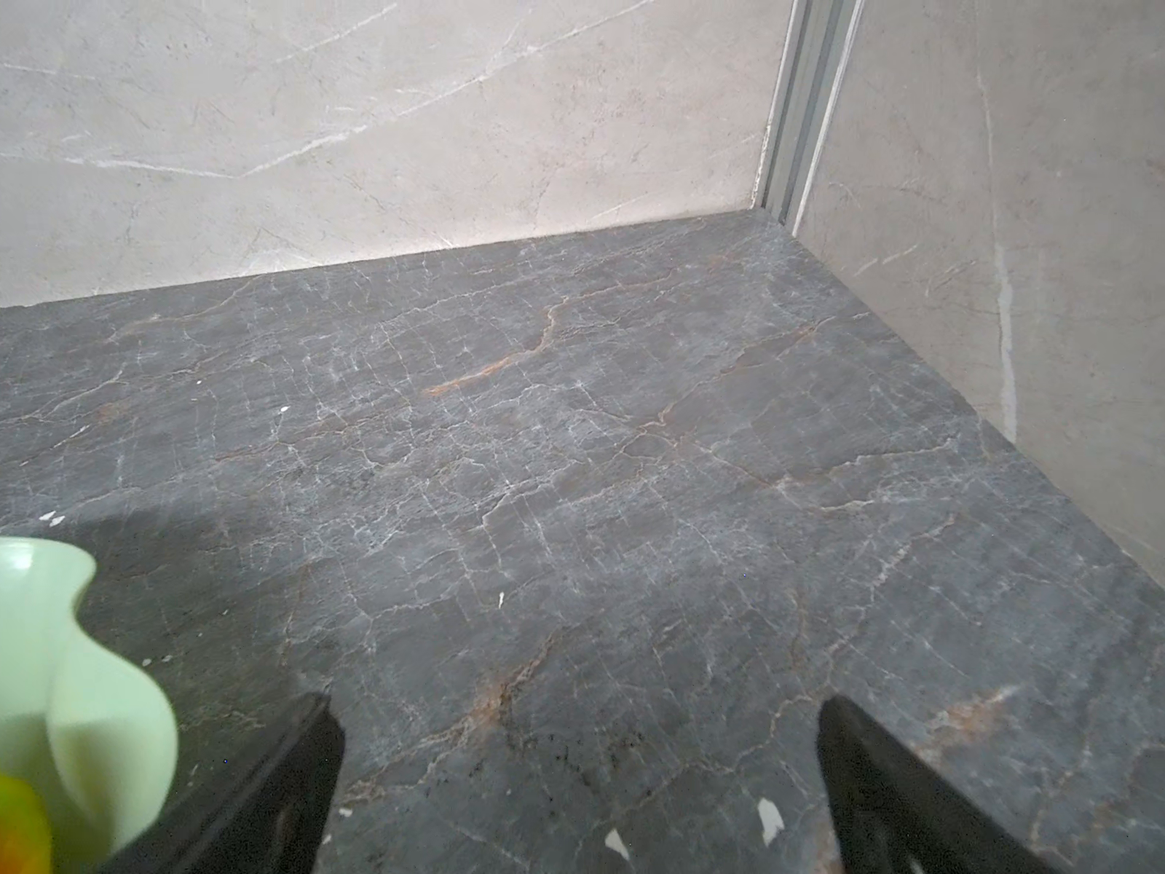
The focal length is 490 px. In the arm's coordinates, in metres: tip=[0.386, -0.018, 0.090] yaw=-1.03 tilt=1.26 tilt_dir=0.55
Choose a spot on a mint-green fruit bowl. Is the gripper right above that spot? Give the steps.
Mint-green fruit bowl: at (27, 702)
Going straight down, the gripper lands at: (589, 810)
Error right in the picture: about -0.178 m
Error up in the picture: about 0.024 m
Picture right, in the arm's axes = (cos(yaw), sin(yaw)) = (cos(-1.03), sin(-1.03)) = (0.515, -0.857)
Picture up, in the arm's axes = (-sin(yaw), cos(yaw)) = (0.857, 0.515)
Move = error right * picture right + error up * picture up = -0.178 * (0.515, -0.857) + 0.024 * (0.857, 0.515) = (-0.071, 0.165) m
New position = tip + move = (0.386, -0.018) + (-0.071, 0.165) = (0.315, 0.147) m
Length of the move = sqrt((-0.071)^2 + 0.165^2) = 0.180 m
Lined up (within 0.02 m)? 0.180 >= 0.02, so no
